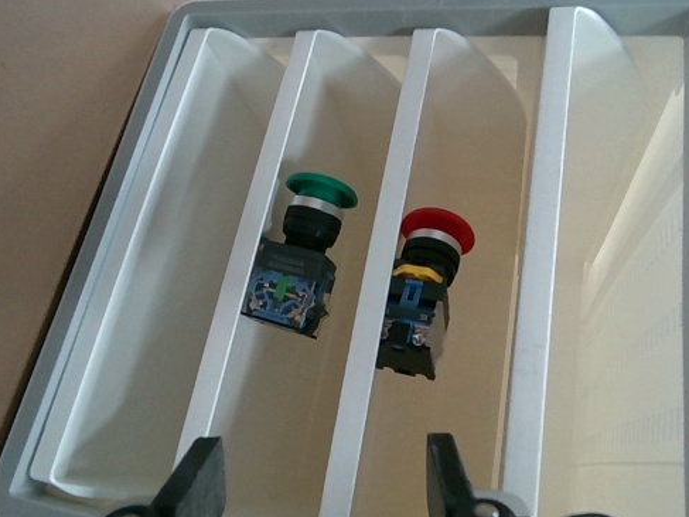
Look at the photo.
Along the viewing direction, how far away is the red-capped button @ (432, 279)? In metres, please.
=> 0.247
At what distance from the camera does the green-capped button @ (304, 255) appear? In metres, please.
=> 0.266
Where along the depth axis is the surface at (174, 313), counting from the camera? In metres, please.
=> 0.302
